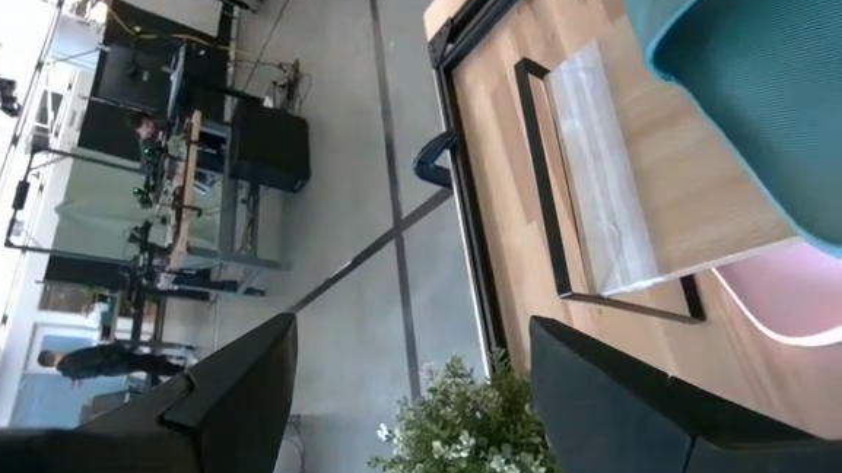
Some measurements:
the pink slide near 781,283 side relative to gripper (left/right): right
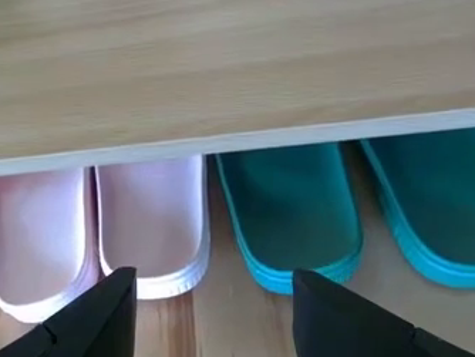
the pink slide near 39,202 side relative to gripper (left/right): left
